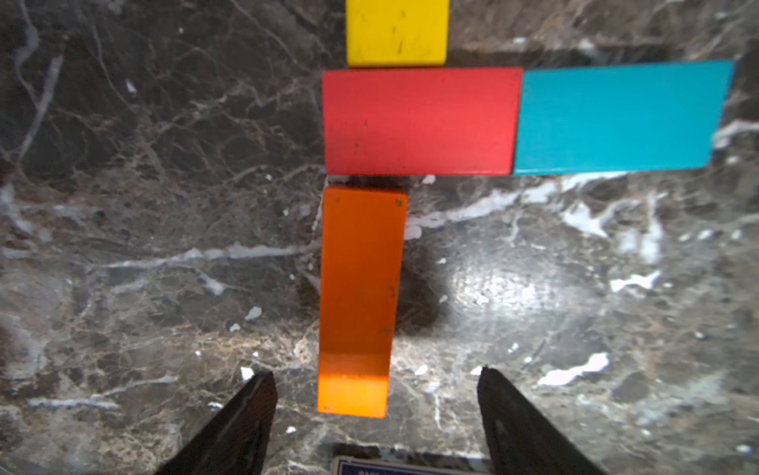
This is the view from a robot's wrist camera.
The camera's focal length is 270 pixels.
Question: Set the gripper width for the orange block @ <357, 287>: how wide is it, in millimetres?
Answer: 29 millimeters.

Question: Estimate the actual length of the orange block @ <357, 287>. [millimetres]
Answer: 89 millimeters.

Question: What distance separates the teal block @ <620, 117> from the camera, in millimetres?
Answer: 80 millimeters.

